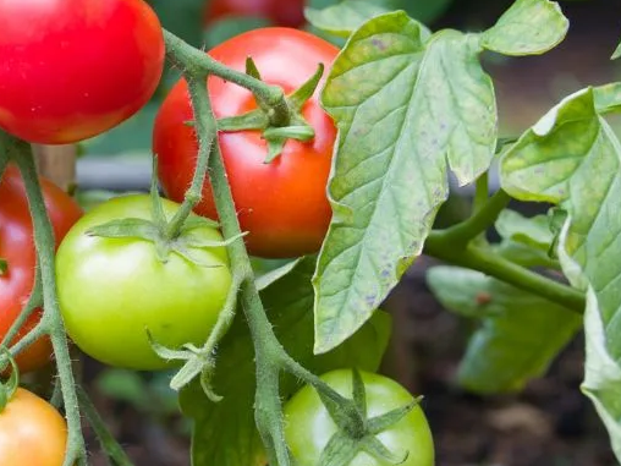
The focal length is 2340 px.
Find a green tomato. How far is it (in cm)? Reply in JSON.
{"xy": [138, 284], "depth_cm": 75.6}
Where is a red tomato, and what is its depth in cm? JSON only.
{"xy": [47, 28], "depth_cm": 74.1}
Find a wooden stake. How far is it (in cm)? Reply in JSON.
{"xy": [61, 164], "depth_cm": 89.5}
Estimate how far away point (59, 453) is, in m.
0.758
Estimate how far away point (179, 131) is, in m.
0.800
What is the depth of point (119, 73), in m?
0.752
